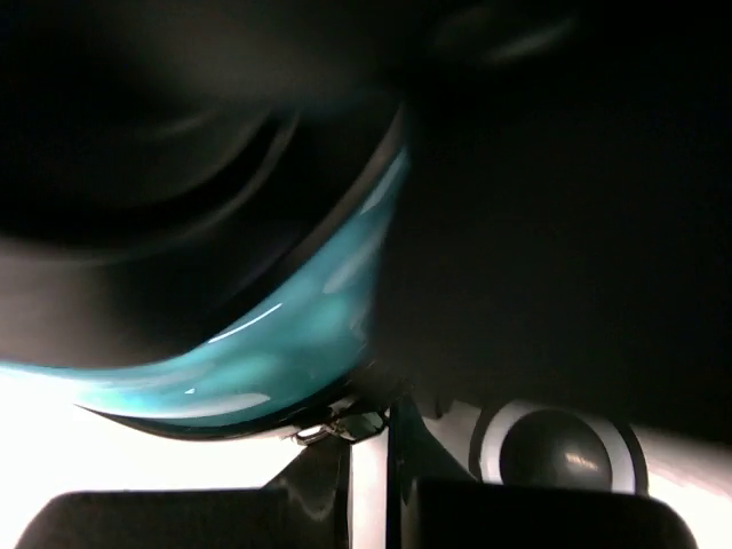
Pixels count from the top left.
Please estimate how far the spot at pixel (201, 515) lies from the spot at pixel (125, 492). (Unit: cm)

0.6 centimetres

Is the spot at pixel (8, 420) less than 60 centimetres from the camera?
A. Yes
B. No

A

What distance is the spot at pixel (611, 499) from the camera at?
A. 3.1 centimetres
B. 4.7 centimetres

A

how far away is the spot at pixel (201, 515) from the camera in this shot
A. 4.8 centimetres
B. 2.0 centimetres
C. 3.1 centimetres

C

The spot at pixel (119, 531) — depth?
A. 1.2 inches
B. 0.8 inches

A

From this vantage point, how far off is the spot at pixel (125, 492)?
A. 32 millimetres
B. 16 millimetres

A

